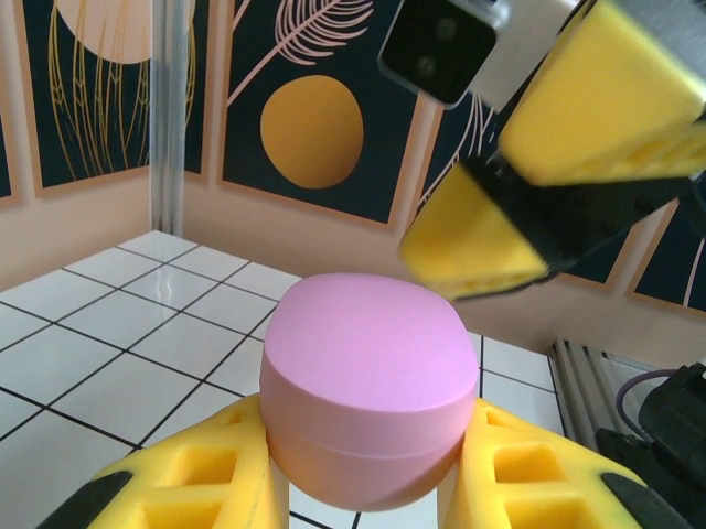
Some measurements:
Prompt: Between pixel <569, 313> and pixel <648, 133>, how far is it (centimetres)? Digits only.
Response: 67.7

Prompt: Give the 3D distance separating pixel <503, 215> and pixel <105, 346>. I need it in centimetres. Digits only.
Response: 47.3

Prompt: Compute the norm of the vector from pixel <286, 146> to pixel <648, 465>. I need it in centimetres. Digits only.
Response: 63.8

Prompt: Find the distance between pixel <648, 465> and the camera. I need it in centimetres. Digits only.
Response: 41.7

Prompt: What's the front-to-back distance from pixel <648, 133> to pixel <673, 438>, relative to the camera (centimetres)? Digits only.
Response: 27.9

Prompt: Let me know the depth of pixel <569, 313>. I need it in centimetres. Digits only.
Response: 69.6

Prompt: Which is further off, pixel <105, 346> or pixel <503, 215>?
Response: pixel <105, 346>

Prompt: what depth is pixel <286, 146> at
I need it in centimetres. Digits only.
Response: 72.7

